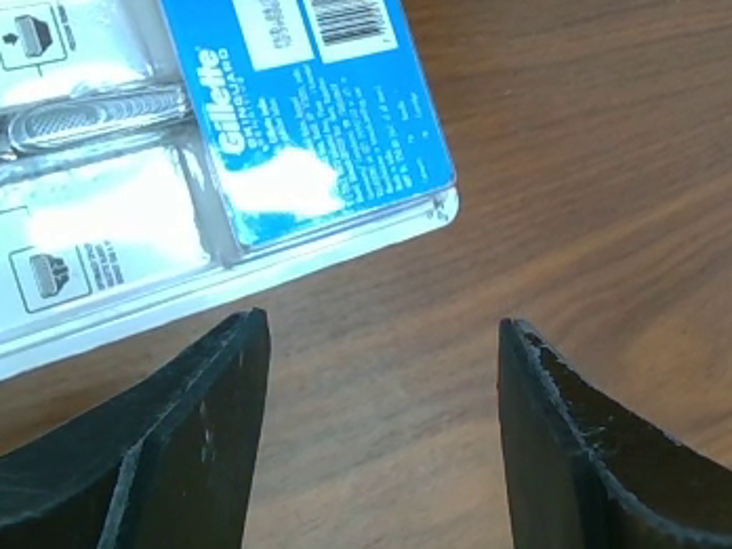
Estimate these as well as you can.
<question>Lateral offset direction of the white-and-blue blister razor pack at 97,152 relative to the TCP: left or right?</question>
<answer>left</answer>
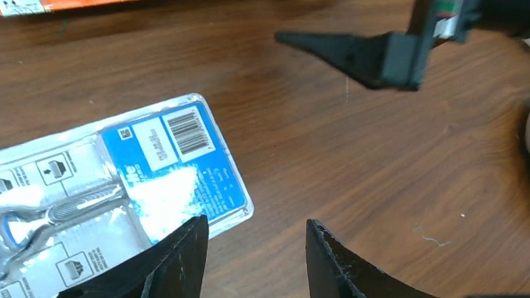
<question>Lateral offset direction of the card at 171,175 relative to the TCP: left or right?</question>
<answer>left</answer>
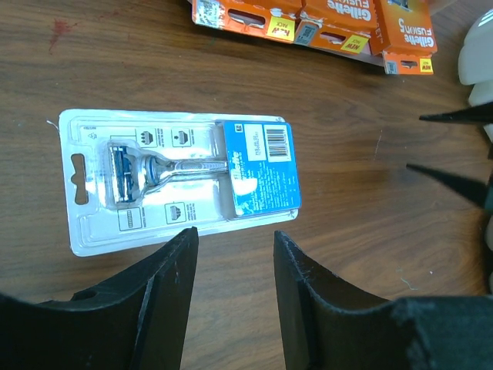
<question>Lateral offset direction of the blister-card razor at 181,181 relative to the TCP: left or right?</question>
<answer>left</answer>
